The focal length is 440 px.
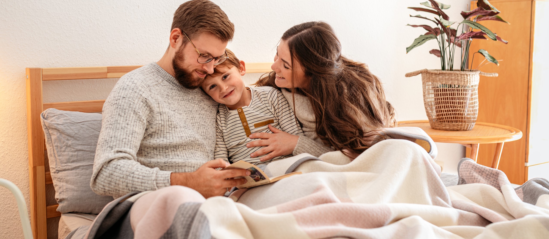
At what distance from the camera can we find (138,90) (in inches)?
49.5

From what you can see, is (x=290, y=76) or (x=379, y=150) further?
(x=290, y=76)

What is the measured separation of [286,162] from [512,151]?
6.60ft

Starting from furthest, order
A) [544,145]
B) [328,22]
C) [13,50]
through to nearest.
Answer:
[544,145]
[328,22]
[13,50]

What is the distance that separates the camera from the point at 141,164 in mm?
1186

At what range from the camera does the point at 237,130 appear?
149 centimetres

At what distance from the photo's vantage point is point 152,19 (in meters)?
1.73

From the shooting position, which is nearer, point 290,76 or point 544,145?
point 290,76

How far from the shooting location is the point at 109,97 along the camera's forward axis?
4.13 feet

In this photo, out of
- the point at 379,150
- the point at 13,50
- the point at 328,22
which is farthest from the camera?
the point at 328,22

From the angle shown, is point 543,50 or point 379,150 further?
point 543,50

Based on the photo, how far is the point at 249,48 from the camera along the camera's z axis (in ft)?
6.67

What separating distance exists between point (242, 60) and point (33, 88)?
0.77m

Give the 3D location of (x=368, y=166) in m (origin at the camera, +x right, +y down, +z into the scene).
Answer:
(0.25, 0.13, 1.17)

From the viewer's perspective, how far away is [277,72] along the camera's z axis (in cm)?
158

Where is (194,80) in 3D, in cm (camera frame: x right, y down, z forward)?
(-26, -13, 139)

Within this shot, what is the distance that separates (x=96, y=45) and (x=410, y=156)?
1.18m

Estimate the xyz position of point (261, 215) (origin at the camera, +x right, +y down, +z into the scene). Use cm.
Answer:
(-2, 17, 78)

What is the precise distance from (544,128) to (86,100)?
2.56m

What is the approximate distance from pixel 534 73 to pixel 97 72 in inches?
92.8

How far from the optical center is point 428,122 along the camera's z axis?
2323 millimetres

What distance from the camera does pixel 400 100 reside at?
8.75ft

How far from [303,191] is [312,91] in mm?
652
